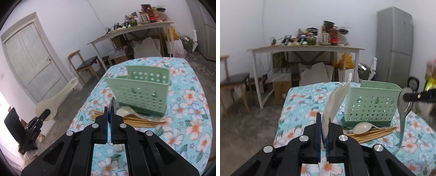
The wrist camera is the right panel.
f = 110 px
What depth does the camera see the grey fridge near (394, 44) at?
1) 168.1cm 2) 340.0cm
1
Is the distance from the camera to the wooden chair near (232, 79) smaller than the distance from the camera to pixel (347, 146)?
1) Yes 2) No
2
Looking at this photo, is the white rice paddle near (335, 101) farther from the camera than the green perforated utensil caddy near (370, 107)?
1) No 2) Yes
1
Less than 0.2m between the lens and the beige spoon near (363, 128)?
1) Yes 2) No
2
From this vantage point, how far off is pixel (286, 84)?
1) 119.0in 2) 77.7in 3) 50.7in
3
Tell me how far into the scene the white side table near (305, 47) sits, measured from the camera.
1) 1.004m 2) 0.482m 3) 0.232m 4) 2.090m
1
